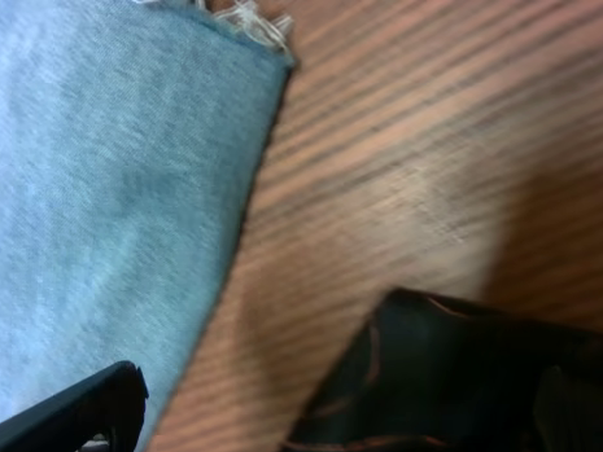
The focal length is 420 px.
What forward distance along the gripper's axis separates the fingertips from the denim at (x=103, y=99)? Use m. 0.069 m.
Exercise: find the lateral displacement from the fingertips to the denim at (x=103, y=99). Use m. 0.077 m to the left.
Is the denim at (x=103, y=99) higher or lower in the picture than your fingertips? Higher.
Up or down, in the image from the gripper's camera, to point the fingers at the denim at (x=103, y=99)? Up.
